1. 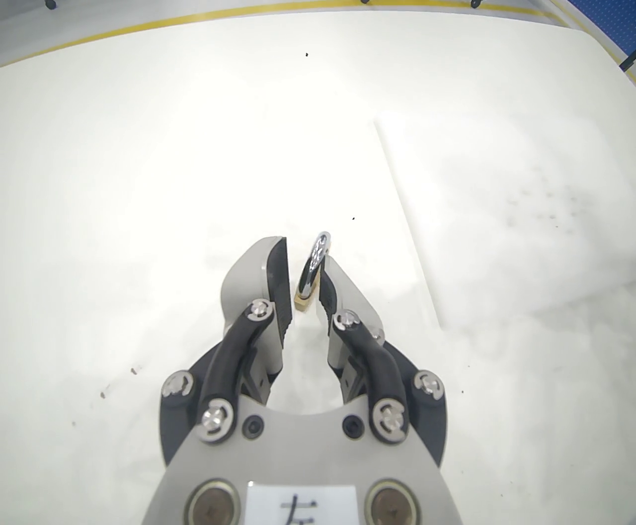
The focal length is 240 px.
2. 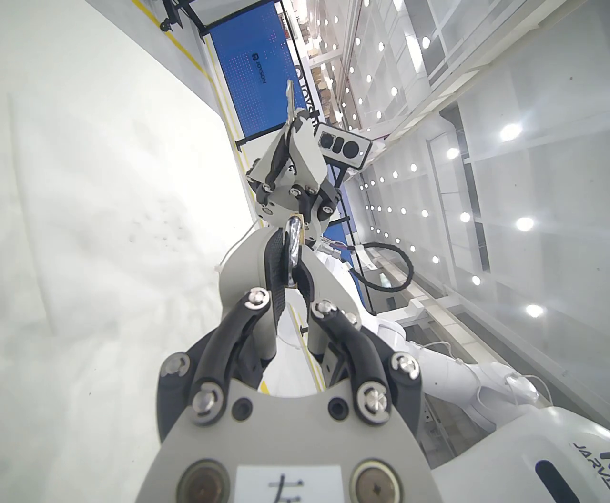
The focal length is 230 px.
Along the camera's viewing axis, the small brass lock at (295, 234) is 142 mm out.
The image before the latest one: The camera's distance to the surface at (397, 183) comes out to 205 mm.
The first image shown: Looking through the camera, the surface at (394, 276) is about 184 mm away.
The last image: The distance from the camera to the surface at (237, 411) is 67 mm.
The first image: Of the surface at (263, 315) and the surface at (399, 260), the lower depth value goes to the surface at (263, 315).
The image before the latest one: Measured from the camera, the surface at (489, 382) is 170 mm away.
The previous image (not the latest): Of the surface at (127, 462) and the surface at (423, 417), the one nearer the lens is the surface at (423, 417).
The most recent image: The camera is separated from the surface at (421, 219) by 6001 mm.
